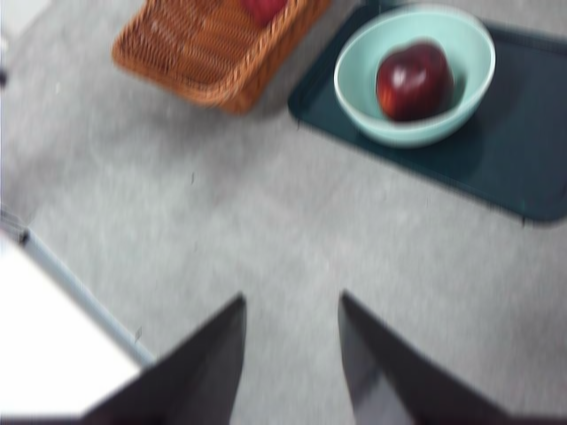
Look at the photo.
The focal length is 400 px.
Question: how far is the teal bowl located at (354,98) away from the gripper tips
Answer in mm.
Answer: From the end effector fingertips to the teal bowl located at (354,98) it is 261 mm.

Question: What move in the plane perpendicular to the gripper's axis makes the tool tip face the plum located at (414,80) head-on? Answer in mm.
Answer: Aligning the claw with the plum located at (414,80) in the gripper's own frame takes 95 mm to the right and 55 mm up.

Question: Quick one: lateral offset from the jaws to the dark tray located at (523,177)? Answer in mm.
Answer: To line the gripper up with the dark tray located at (523,177), it needs to move 176 mm to the right.

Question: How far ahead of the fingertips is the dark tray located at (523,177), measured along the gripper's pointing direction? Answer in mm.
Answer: Moving straight along its axis, the tool tip reaches the level of the dark tray located at (523,177) after 189 mm.

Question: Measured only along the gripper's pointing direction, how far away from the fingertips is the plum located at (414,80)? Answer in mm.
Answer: Measured along the approach axis, the fingertips are short of the plum located at (414,80) by 221 mm.

